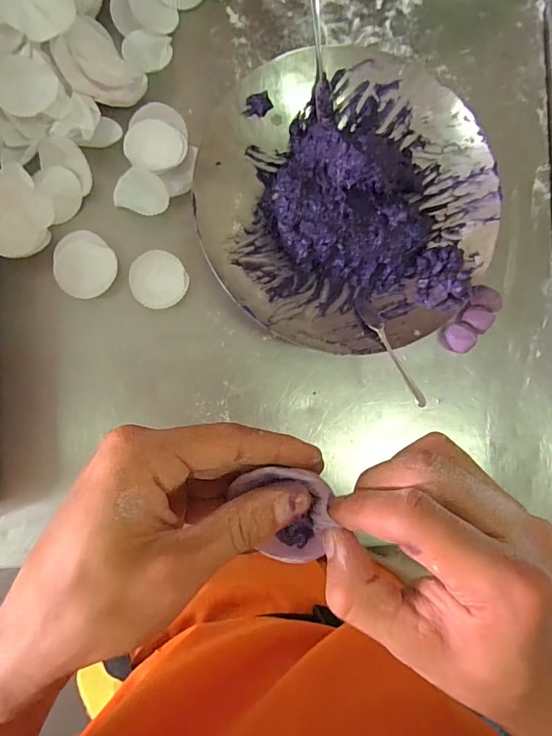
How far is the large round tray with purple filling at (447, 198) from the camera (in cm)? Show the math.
Endpoints: (345, 45), (345, 353)
Actual span ≈ 33.2 cm
Span in pixels = 353 - 45 = 308 px
Focal length ≈ 440 px
Distance from the camera = focal length * actual span / span in pixels = 440 * 33.2 / 308 = 47.4 cm
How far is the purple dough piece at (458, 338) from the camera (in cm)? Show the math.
Endpoints: (438, 338), (477, 338)
Actual span ≈ 4.5 cm
Span in pixels = 477 - 438 = 39 px
Distance from the camera = focal length * actual span / span in pixels = 440 * 4.5 / 39 = 50.8 cm
